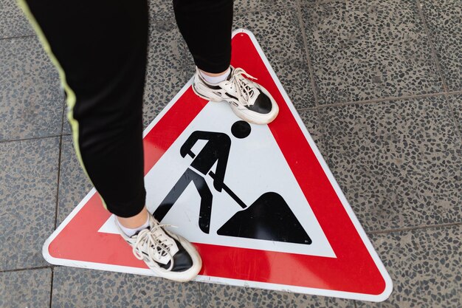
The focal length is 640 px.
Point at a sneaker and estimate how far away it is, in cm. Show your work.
Pixel: (239, 96)
Edge pixels: (194, 77), (278, 111)
Size in pixels = sqrt((278 - 194)^2 + (111 - 77)^2) = 91 px
Actual size: about 24.5 cm
Distance = focal length * actual size / size in pixels = 640 * 24.5 / 91 = 172.3 cm
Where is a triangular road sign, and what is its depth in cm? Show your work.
Pixel: (249, 207)
Edge pixels: (93, 189), (364, 233)
Size in pixels = sqrt((364 - 93)^2 + (233 - 189)^2) = 275 px
Actual size: about 71.1 cm
Distance = focal length * actual size / size in pixels = 640 * 71.1 / 275 = 165.5 cm
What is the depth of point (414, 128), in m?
1.730
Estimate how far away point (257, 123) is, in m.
1.736
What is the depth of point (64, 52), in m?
1.115
